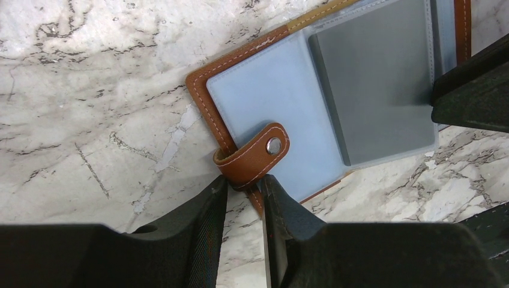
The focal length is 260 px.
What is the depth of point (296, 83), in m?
0.137
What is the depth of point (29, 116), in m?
0.114
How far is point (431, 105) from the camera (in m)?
0.146
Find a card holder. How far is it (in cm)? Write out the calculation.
Pixel: (324, 85)
Endpoints: (218, 142), (454, 44)
Size in pixels = sqrt((454 - 218)**2 + (142 - 44)**2) = 256 px
Physical size ~ 14.8 cm
Depth = focal length * physical size / size in pixels = 260 * 14.8 / 256 = 15.0 cm
